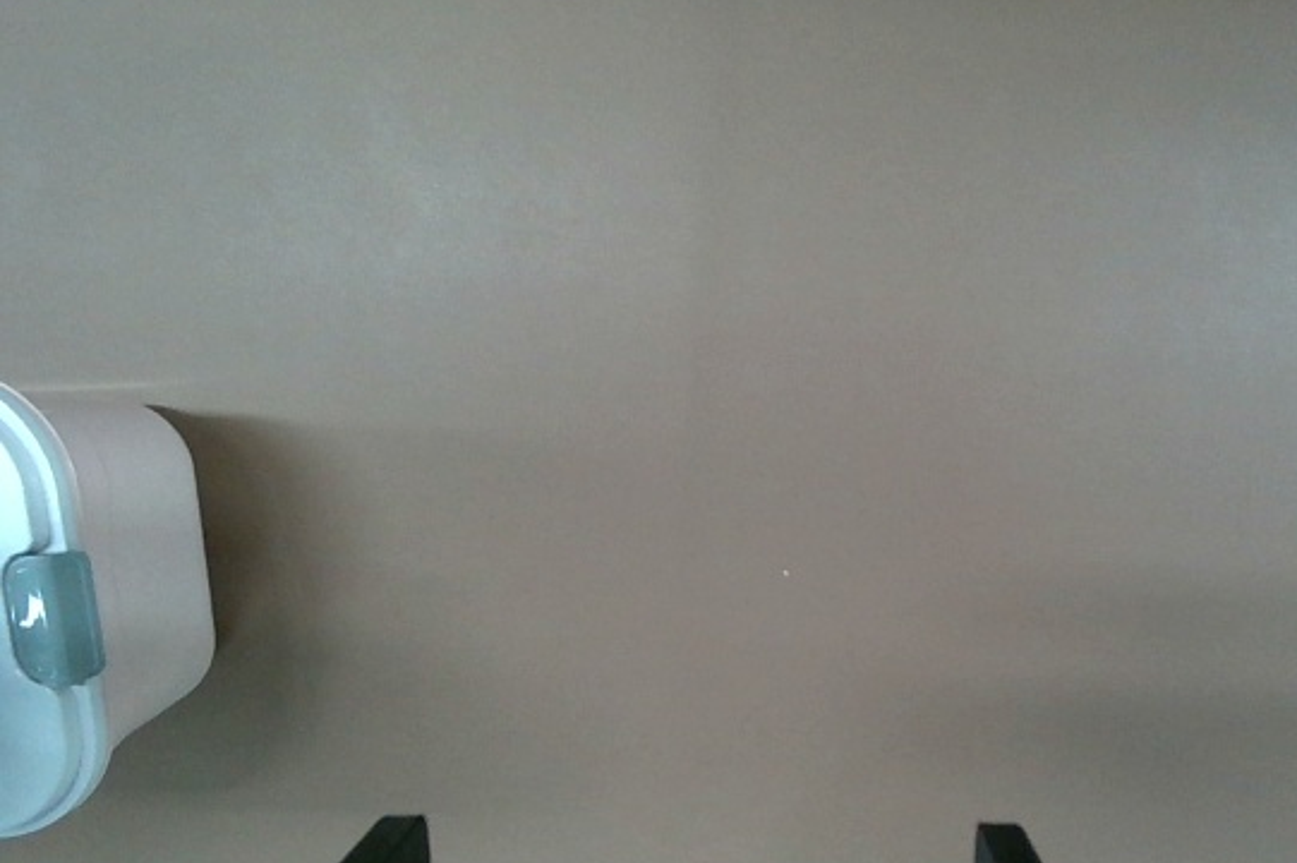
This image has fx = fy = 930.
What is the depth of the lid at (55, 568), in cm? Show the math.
Actual size ≈ 19.7 cm
Edges: (55, 432), (55, 821)
Size in pixels = 821 − 432 = 389 px
Distance from the camera = focal length × actual size ÷ size in pixels = 930 × 19.7 ÷ 389 = 47.1 cm
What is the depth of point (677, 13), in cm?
53.6
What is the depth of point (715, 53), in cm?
53.9
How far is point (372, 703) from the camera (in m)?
0.608
